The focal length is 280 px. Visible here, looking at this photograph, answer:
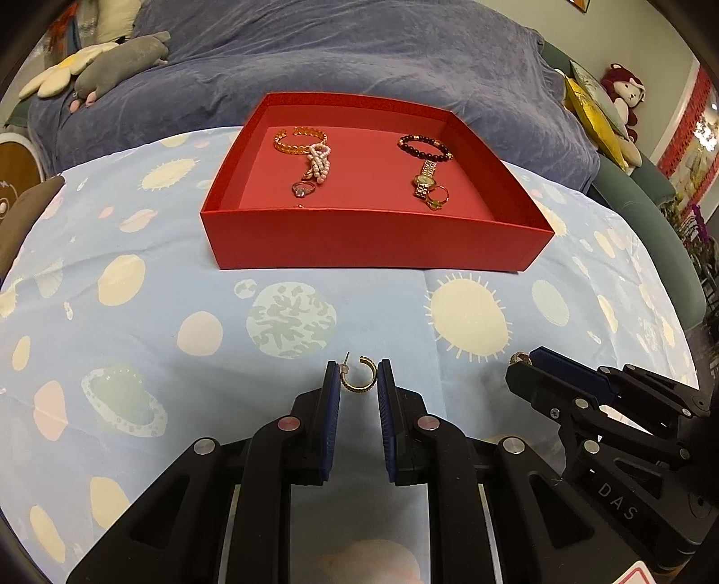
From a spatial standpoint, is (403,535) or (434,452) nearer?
(434,452)

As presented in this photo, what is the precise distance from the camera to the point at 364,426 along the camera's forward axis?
0.432 ft

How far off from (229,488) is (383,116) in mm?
378

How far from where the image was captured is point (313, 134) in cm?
28.1

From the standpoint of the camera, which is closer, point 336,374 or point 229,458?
point 229,458

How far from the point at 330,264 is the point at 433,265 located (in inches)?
2.84

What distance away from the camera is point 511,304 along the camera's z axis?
194 mm

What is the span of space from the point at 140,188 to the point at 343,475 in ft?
0.997

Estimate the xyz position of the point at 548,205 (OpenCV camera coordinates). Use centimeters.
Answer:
(26.5, -13.7, 31.2)

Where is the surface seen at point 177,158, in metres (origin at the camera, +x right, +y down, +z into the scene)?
(-0.205, -0.160, 0.230)

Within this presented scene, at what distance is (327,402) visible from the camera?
0.297ft

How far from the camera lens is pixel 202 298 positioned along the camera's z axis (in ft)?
0.501

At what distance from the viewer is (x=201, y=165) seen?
0.742 feet

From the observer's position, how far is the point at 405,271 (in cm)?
19.1

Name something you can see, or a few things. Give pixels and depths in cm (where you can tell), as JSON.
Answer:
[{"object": "pearl strand", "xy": [318, 161]}, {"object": "gold hoop earring", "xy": [359, 380]}, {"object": "ring", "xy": [302, 189]}, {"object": "gold bangle", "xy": [299, 139]}, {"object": "red tray", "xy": [373, 242], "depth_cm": 16.4}, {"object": "gold watch", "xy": [425, 179], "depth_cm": 24.9}]

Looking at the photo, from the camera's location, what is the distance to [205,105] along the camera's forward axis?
51.4cm

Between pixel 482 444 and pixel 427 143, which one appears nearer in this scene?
pixel 482 444

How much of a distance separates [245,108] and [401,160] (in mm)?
559
